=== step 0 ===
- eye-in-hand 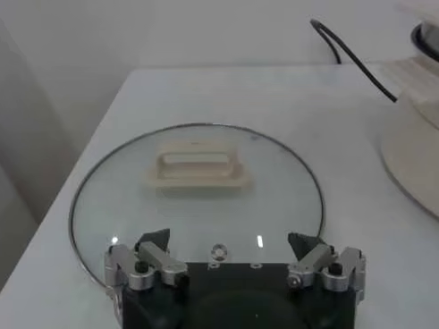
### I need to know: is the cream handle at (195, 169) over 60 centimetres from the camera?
no

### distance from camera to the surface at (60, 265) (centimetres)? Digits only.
26.7

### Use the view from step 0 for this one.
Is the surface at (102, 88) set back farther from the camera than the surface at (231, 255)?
yes

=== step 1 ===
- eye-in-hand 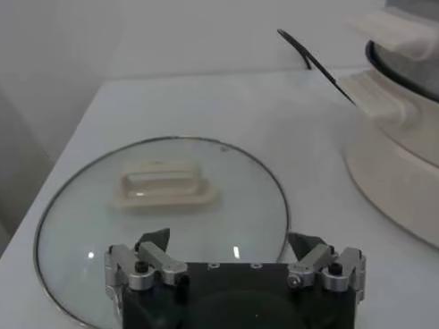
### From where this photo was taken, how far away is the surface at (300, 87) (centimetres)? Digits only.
56.0

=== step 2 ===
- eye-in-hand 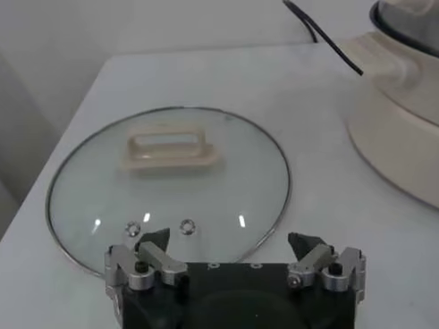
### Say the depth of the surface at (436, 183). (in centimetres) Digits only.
27.6

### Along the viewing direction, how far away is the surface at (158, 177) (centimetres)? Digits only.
33.2

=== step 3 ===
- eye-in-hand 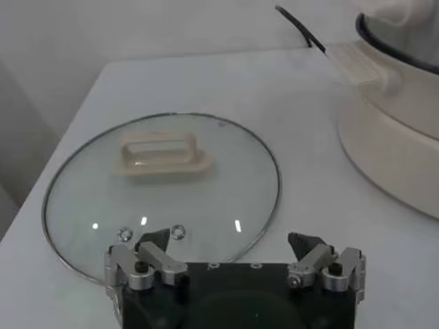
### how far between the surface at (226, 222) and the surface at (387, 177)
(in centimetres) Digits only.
17.3

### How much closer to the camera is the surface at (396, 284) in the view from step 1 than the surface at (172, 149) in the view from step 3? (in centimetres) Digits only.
6.2

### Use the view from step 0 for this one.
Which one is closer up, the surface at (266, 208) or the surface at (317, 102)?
surface at (266, 208)

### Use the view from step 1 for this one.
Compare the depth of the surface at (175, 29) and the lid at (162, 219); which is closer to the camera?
lid at (162, 219)

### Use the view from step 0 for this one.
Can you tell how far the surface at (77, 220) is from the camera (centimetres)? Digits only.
30.1

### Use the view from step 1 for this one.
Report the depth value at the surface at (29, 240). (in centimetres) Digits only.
30.6

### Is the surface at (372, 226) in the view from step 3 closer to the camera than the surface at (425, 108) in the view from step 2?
no

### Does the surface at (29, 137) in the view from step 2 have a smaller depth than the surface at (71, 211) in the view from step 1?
no

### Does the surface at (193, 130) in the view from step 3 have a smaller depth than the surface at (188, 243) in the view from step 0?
no

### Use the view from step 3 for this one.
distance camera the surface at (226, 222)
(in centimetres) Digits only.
29.9

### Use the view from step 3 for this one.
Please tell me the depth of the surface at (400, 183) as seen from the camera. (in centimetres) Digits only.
29.7

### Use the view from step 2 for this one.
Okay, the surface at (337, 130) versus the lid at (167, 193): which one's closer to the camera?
lid at (167, 193)

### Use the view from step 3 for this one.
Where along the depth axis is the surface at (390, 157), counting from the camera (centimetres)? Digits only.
29.4

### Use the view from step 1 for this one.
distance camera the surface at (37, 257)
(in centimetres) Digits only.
28.4

